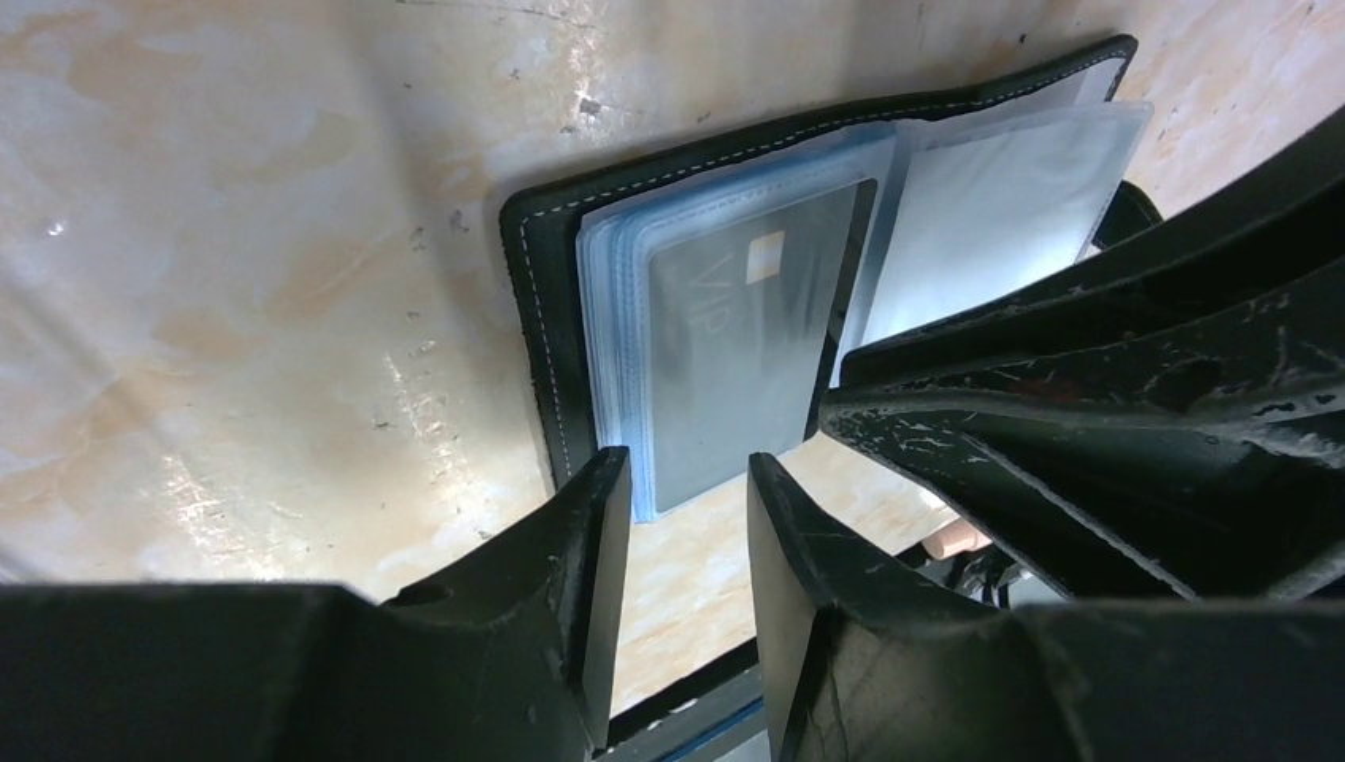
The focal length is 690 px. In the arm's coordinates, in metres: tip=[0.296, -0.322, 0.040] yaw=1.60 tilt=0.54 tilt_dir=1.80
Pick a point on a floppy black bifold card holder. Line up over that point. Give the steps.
Floppy black bifold card holder: at (544, 210)
Spot straight below the gripper: (654, 430)
Gap right in the image ≈ -0.016 m
Gap up in the image ≈ 0.060 m
Image right, in the arm's axes = (cos(yaw), sin(yaw)) = (cos(1.60), sin(1.60)) = (-0.029, 1.000)
Image up, in the arm's axes = (-sin(yaw), cos(yaw)) = (-1.000, -0.029)
Move = gap right × image right + gap up × image up = -0.016 × (-0.029, 1.000) + 0.060 × (-1.000, -0.029) = (-0.060, -0.018) m
New position = tip + move = (0.296, -0.322) + (-0.060, -0.018) = (0.236, -0.340) m
Distance to move = √((-0.060)² + (-0.018)²) = 0.063 m
Lined up to begin with (within 0.02 m)? 0.063 ≥ 0.02, so no
